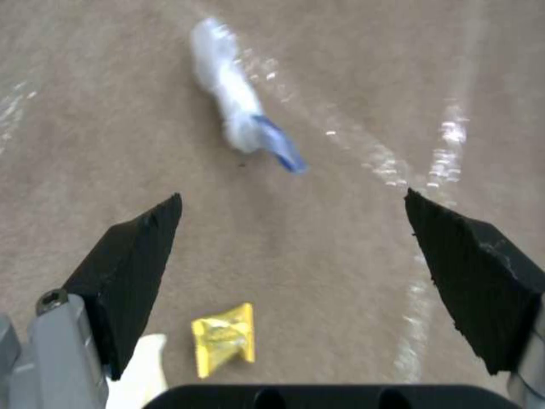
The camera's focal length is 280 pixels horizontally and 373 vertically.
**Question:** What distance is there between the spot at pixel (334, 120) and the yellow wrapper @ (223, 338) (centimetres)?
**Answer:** 29.7 centimetres.

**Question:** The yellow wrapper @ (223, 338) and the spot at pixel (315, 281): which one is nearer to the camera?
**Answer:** The yellow wrapper @ (223, 338).

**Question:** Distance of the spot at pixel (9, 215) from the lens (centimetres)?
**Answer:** 32.2 centimetres.

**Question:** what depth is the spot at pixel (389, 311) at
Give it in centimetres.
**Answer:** 43.0 centimetres.

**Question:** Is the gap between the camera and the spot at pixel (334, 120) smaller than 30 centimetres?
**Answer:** No.

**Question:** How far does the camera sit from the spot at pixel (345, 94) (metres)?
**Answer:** 0.459 metres.

